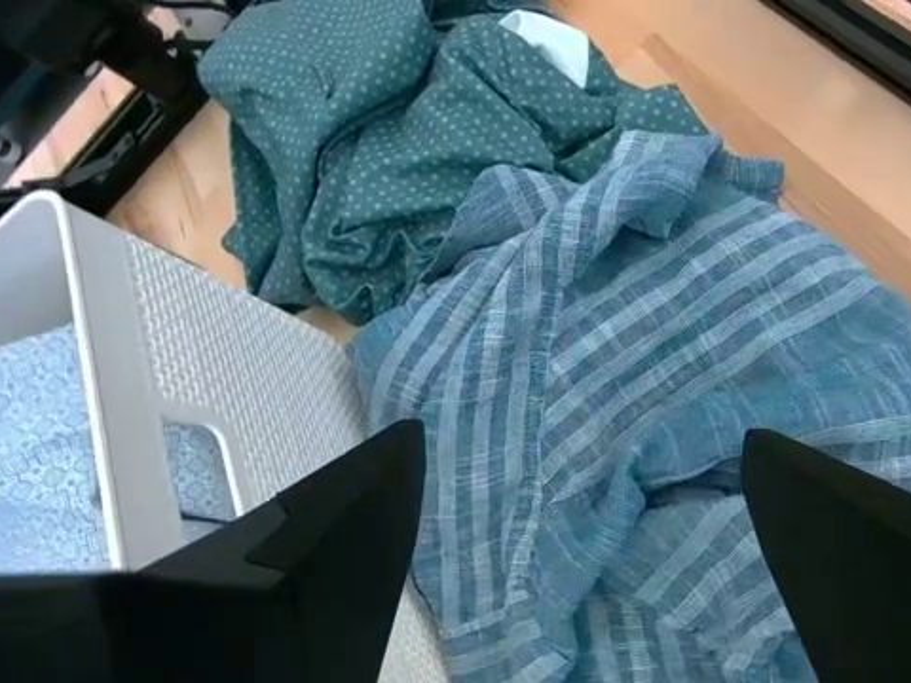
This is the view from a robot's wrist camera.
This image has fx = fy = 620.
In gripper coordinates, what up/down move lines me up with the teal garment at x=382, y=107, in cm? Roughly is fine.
Up by 6 cm.

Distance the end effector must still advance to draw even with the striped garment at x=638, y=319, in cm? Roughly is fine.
18 cm.

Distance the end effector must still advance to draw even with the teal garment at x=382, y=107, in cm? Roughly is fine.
30 cm.

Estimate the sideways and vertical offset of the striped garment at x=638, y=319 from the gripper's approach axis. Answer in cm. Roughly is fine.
Right by 4 cm, down by 4 cm.

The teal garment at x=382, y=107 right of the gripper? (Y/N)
N.

